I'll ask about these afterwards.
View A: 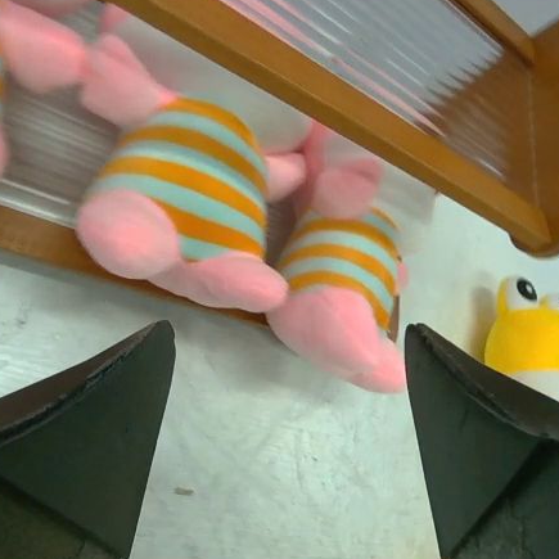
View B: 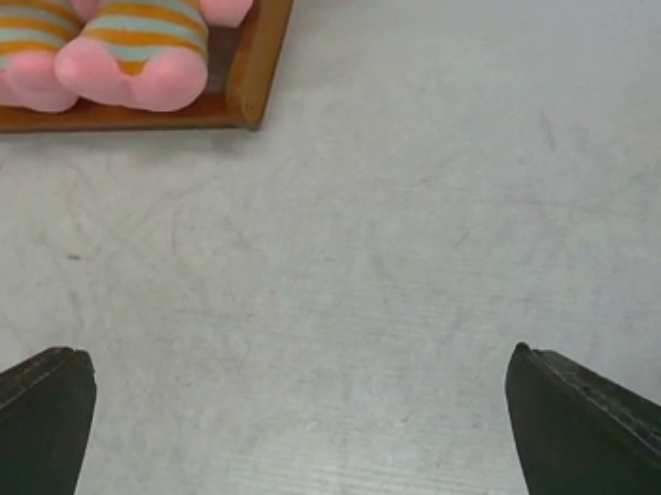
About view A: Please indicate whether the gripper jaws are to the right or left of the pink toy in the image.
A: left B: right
B: right
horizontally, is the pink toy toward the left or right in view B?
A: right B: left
B: left
